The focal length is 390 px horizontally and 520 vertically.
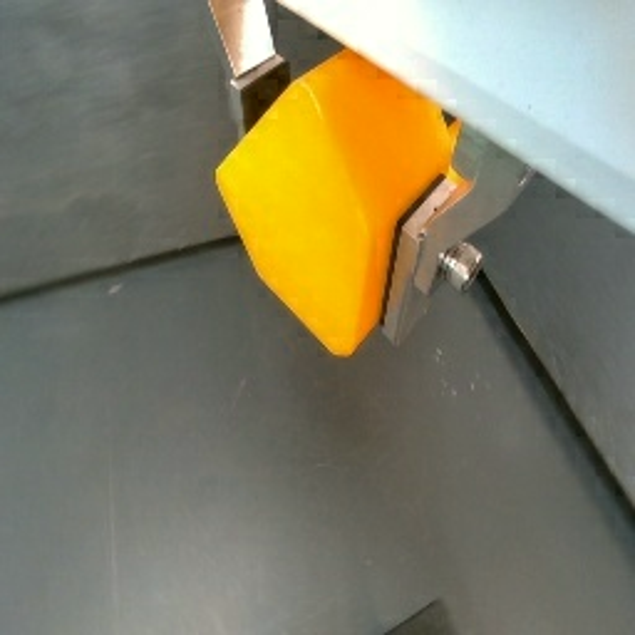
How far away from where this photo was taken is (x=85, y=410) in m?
0.219

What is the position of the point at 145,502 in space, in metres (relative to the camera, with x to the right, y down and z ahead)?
(-0.085, 0.071, 0.197)

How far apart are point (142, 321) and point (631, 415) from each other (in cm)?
28.3

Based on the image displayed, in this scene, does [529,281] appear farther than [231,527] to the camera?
Yes

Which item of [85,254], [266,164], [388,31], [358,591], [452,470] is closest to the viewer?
[388,31]

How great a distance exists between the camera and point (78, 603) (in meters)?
0.175

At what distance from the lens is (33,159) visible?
242 mm

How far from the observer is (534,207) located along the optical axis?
0.829 feet

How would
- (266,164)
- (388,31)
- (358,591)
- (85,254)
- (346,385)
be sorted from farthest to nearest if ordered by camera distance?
(85,254)
(346,385)
(358,591)
(266,164)
(388,31)

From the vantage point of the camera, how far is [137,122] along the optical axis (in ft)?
0.831

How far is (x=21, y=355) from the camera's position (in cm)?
23.5

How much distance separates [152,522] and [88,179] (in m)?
0.169

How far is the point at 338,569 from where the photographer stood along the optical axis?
0.185 m

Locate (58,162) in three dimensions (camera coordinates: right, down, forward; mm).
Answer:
(-161, -75, 245)

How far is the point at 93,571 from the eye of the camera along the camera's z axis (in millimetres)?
181

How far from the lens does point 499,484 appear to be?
0.679 feet

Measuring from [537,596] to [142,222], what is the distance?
279mm

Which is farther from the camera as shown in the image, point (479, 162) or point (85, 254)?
point (85, 254)

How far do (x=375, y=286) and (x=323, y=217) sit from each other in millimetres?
24

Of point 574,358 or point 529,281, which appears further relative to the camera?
point 529,281

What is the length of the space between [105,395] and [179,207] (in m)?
0.105

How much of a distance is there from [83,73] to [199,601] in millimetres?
243

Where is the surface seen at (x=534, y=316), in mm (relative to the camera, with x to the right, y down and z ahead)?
(140, -1, 240)
